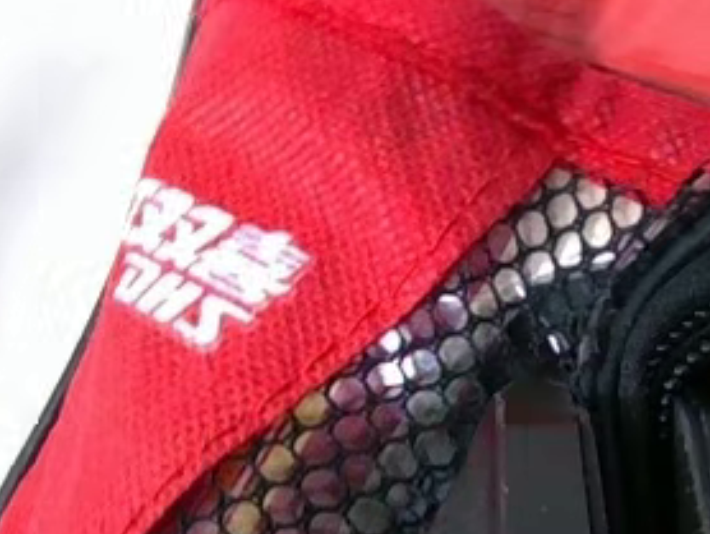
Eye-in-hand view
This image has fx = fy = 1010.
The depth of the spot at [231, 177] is 117 millimeters.
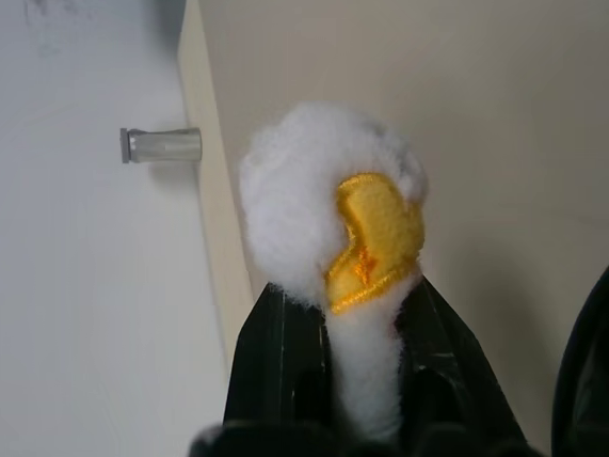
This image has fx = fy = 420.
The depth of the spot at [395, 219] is 66 millimeters.
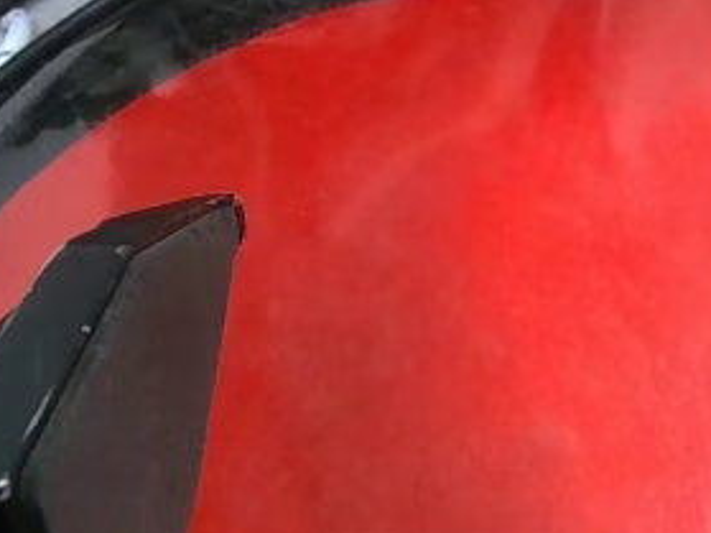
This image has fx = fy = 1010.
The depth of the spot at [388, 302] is 110 millimeters.
